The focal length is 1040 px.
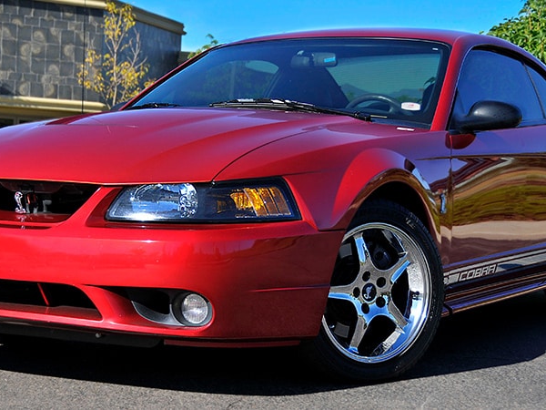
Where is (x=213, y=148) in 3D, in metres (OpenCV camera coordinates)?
(-0.21, -0.20, 3.65)

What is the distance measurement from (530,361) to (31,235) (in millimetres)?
2362

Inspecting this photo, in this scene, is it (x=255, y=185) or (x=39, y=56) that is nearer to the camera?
(x=255, y=185)

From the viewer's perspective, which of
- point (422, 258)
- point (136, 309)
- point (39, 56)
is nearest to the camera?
point (136, 309)

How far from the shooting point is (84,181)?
3505 millimetres

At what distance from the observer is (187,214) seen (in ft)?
11.3

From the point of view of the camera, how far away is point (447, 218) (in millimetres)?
4367

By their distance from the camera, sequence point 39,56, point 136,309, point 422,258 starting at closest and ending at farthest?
1. point 136,309
2. point 422,258
3. point 39,56

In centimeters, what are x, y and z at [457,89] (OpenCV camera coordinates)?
(85, -53, 482)

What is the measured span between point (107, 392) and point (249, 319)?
612mm

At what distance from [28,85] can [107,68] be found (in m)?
2.18

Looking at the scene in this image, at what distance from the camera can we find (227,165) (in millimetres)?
3528

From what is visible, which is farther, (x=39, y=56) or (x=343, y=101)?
(x=39, y=56)

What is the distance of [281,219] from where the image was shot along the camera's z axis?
3.52 m

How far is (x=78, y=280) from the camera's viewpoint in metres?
3.42

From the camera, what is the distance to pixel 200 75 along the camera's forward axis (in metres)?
5.32

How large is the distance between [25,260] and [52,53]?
2494 centimetres

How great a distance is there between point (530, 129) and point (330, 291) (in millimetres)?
1929

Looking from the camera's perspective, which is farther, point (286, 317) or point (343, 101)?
point (343, 101)

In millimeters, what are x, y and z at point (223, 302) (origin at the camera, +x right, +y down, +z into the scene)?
(-163, 319, 3421)

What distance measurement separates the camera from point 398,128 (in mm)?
4349

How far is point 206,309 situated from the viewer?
3485mm

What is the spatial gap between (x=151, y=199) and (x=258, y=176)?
0.37 m
